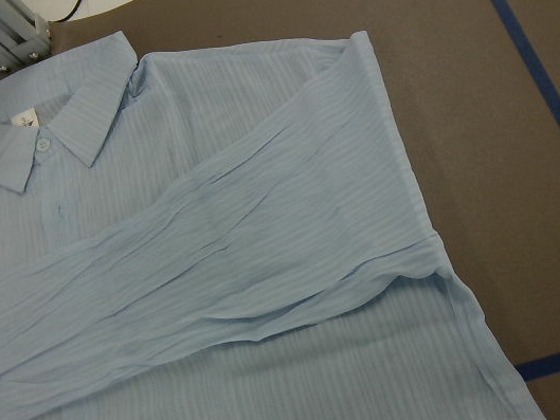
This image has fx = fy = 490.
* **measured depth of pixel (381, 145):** 33.9 cm.
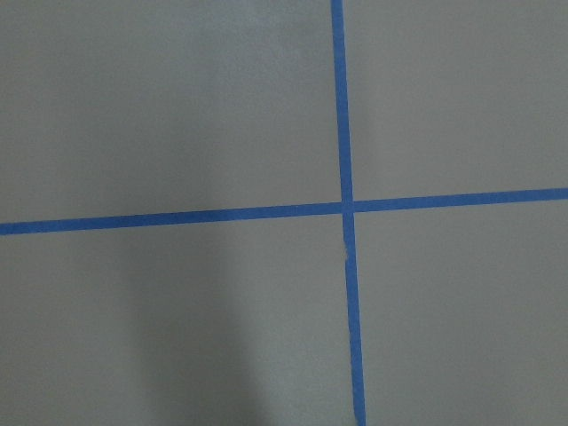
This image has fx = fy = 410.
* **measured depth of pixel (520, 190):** 35.7 cm.
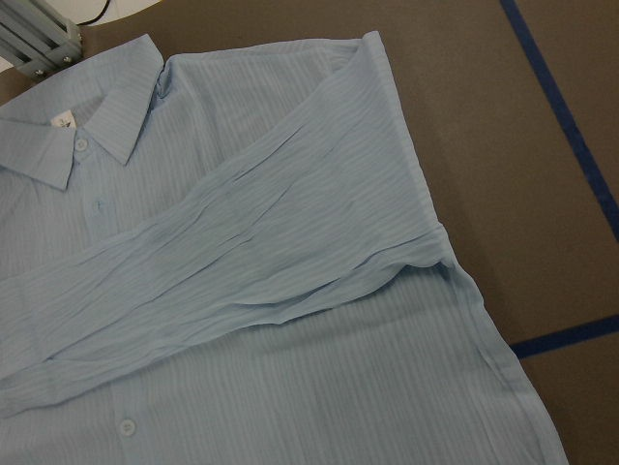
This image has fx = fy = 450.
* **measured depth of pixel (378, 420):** 30.0 cm.
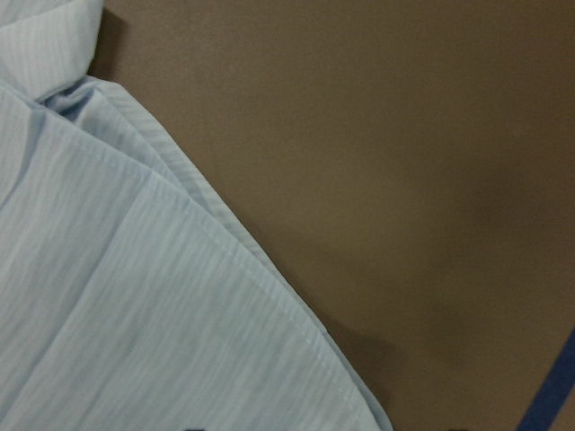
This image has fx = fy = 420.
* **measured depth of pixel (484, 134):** 16.9 cm.
